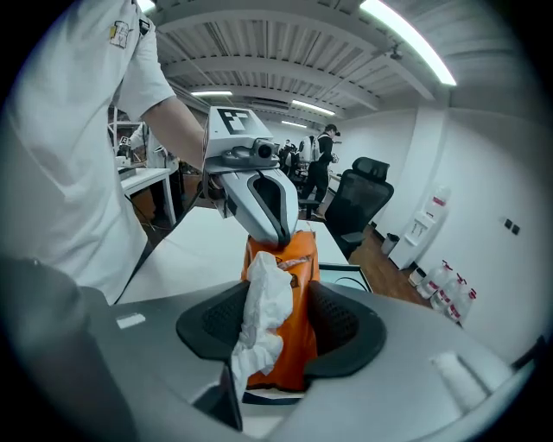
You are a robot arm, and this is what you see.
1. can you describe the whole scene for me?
it's a bright workspace with white walls, a ribbed ceiling and long strip lights. in front, dark gripper fingers are around a crumpled white item and something orange, while a second gripper device reaches in from above. people are further back in the room, and some bottles stand on the floor along the right wall.
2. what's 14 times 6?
it's 84
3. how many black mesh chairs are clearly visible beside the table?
just one
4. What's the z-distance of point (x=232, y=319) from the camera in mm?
73 mm
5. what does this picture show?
a gripper's-eye view of a white tissue and an orange pack being handled over a white table, with someone in a white shirt standing alongside in an office or lab.
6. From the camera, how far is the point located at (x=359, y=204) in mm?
849 mm
